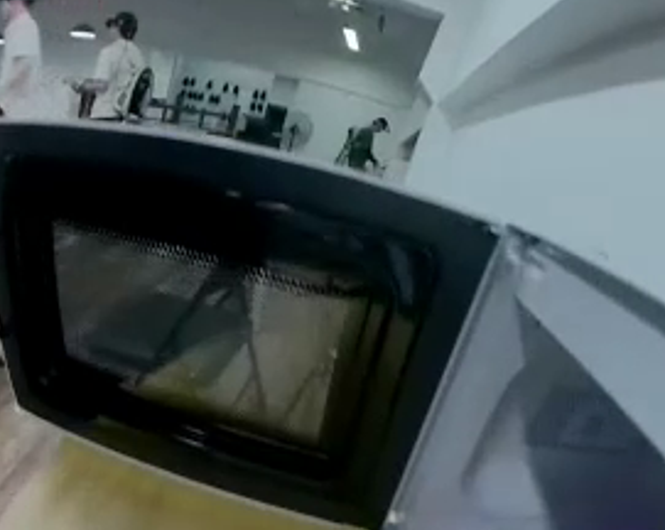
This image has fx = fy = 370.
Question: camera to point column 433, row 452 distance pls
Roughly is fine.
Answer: About 22 cm.

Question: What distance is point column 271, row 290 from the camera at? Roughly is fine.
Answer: About 23 cm.

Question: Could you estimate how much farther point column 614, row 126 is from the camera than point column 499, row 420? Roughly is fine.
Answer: About 42 cm.

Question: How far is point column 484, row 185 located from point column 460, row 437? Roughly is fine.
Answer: About 142 cm.

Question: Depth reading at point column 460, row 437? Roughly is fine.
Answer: About 21 cm.

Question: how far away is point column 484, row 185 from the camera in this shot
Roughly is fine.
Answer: About 146 cm.

